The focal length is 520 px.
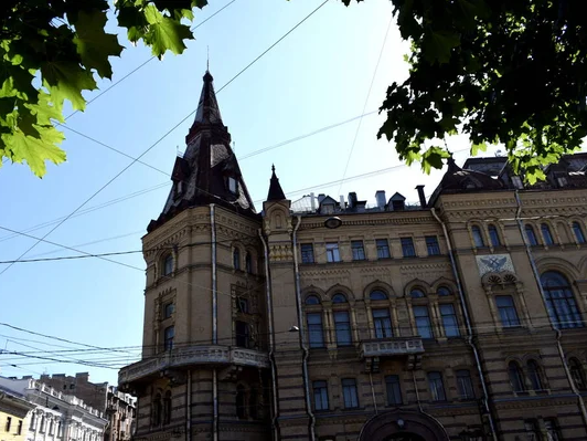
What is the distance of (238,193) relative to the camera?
36.6 meters

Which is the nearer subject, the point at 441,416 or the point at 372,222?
the point at 441,416

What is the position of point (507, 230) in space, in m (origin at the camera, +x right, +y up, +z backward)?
(13.86, -0.65, -33.87)

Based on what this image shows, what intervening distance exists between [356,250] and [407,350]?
744cm

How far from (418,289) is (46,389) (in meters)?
42.3

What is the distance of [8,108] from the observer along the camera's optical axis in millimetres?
3778

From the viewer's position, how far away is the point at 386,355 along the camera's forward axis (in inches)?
1163

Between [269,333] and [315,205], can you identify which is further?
[315,205]

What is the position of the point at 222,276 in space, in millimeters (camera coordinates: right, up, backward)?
(-4349, -3437, -31370)

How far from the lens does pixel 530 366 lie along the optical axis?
99.3 ft

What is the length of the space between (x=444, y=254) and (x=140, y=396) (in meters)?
21.0

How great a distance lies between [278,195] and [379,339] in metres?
11.4

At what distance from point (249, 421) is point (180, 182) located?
56.3 feet

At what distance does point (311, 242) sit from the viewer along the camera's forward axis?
33919mm

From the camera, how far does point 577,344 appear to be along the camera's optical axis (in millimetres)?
30857

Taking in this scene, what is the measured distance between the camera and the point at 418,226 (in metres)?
34.6

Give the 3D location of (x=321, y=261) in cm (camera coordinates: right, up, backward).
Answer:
(181, -264, -3334)

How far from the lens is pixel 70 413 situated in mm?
57885

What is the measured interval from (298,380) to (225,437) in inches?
195

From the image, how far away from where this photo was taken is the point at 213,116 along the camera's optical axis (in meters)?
42.3

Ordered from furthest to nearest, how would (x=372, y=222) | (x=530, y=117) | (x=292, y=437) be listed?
(x=372, y=222), (x=292, y=437), (x=530, y=117)

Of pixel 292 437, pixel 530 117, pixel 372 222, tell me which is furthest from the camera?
pixel 372 222
